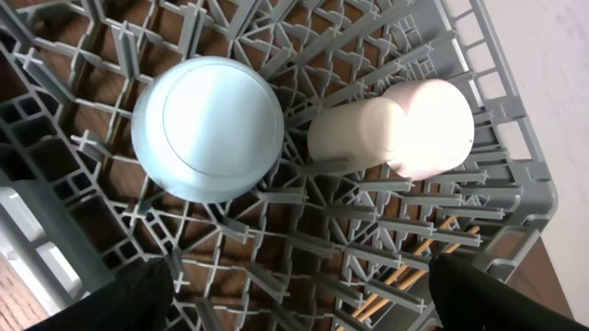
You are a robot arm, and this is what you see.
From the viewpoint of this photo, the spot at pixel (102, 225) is 0.253 meters away.
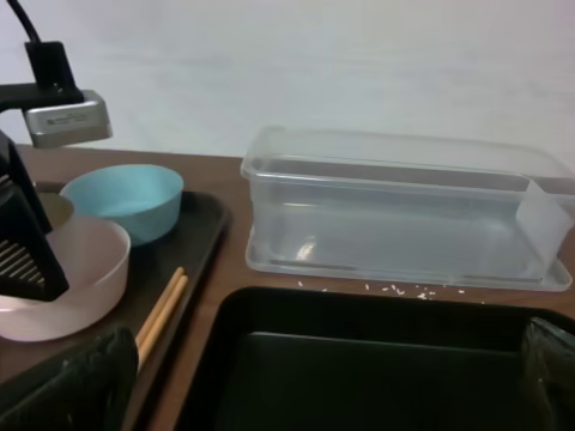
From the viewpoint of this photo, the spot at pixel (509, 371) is 0.281 meters away.
